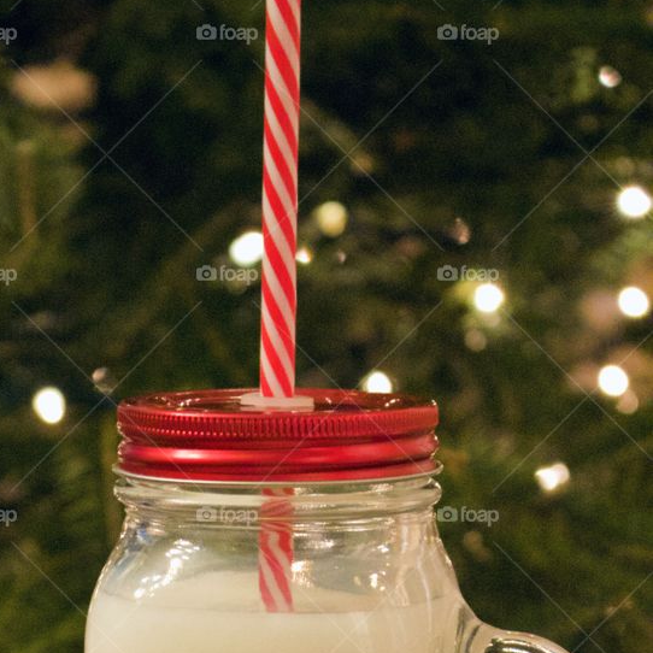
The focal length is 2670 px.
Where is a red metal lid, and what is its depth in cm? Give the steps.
Pixel: (275, 436)
Opposite edges: (121, 436), (436, 439)
Apparent span = √((436 - 121)² + (439 - 436)²) = 315 px
True span ≈ 6.6 cm
Depth = focal length · true span / apparent span = 2670 · 6.6 / 315 = 55.9 cm
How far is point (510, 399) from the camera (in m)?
0.909
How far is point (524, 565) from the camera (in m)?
0.876
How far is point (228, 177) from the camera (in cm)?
87.0
